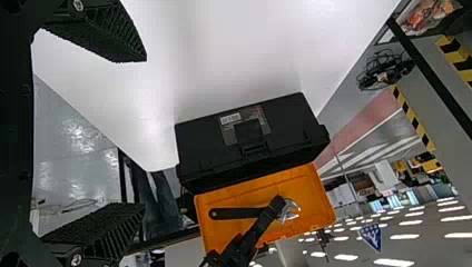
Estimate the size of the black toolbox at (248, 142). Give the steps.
Real span ≈ 32.8 cm
Edge pixels: (179, 161), (319, 124)
Span in pixels = √((319 - 179)² + (161 - 124)²) = 145 px
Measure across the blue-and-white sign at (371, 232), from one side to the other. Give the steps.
Real span ≈ 38.3 cm
Edge pixels: (365, 226), (381, 242)
Span in pixels = √((381 - 365)² + (242 - 226)²) = 23 px
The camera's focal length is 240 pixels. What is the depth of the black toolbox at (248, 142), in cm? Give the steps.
Depth = focal length × real span / span in pixels = 240 × 32.8 / 145 = 54.3 cm
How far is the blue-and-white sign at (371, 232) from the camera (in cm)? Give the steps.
Depth = focal length × real span / span in pixels = 240 × 38.3 / 23 = 399.7 cm
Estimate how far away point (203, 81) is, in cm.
46.8
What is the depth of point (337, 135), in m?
3.806
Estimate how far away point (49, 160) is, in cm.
220.6
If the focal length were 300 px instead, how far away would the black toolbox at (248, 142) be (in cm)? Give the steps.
Depth = focal length × real span / span in pixels = 300 × 32.8 / 145 = 67.9 cm
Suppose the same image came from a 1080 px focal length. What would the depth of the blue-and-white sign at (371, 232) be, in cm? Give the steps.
Depth = focal length × real span / span in pixels = 1080 × 38.3 / 23 = 1798.4 cm
